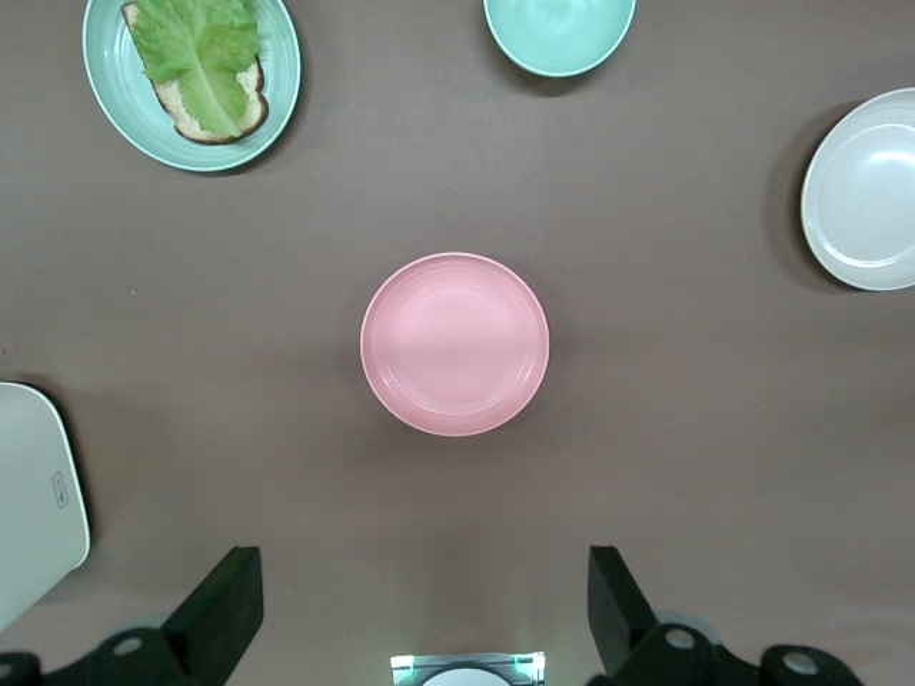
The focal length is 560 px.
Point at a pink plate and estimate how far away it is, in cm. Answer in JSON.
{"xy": [455, 343], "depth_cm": 60.2}
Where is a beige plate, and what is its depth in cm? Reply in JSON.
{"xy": [864, 209], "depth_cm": 57.0}
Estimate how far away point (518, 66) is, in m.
0.54
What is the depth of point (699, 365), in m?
0.61
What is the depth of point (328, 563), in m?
0.66
